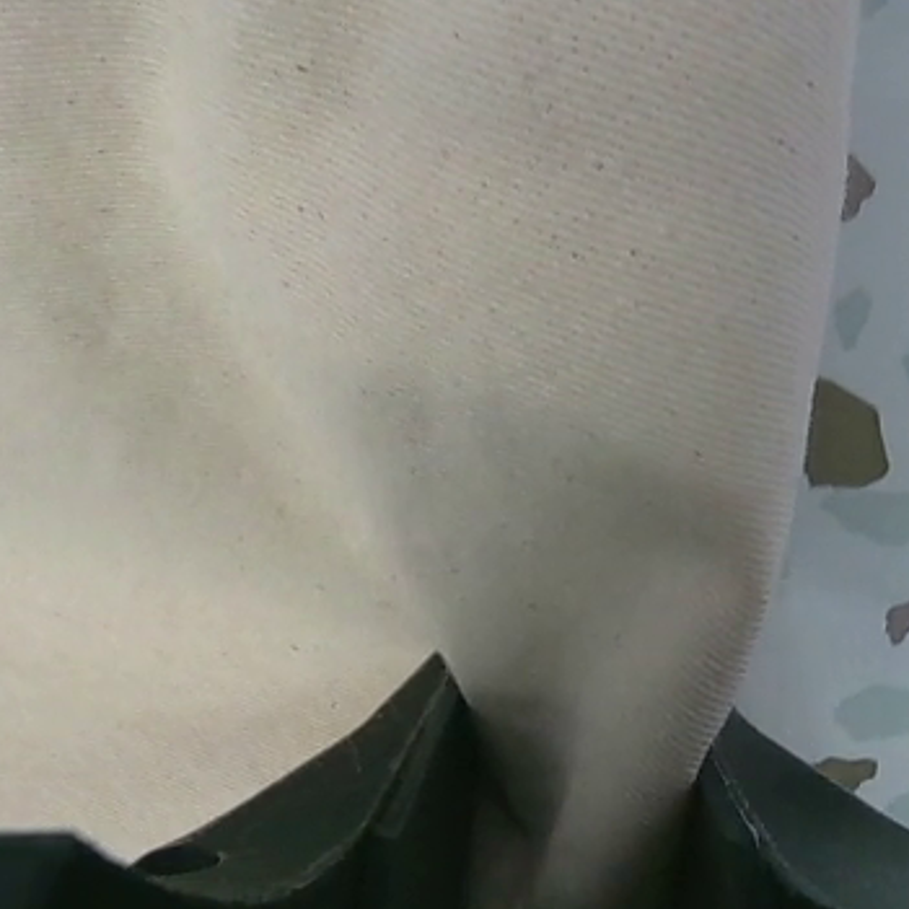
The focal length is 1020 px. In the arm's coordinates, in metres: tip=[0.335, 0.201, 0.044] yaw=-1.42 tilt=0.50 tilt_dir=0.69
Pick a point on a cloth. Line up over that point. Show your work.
Cloth: pixel (257, 309)
Going straight down, the gripper lands at: (560, 669)
Offset right in the image ≈ -0.038 m
Offset up in the image ≈ 0.052 m
Image right, in the arm's axes = (cos(yaw), sin(yaw)) = (cos(-1.42), sin(-1.42)) = (0.150, -0.989)
Image up, in the arm's axes = (-sin(yaw), cos(yaw)) = (0.989, 0.150)
Move = offset right × image right + offset up × image up = -0.038 × (0.150, -0.989) + 0.052 × (0.989, 0.150) = (0.046, 0.045) m
New position = tip + move = (0.335, 0.201) + (0.046, 0.045) = (0.381, 0.246) m
Length of the move = √(0.046² + 0.045²) = 0.064 m
Lined up already (within 0.02 m)? 0.064 ≥ 0.02, so no
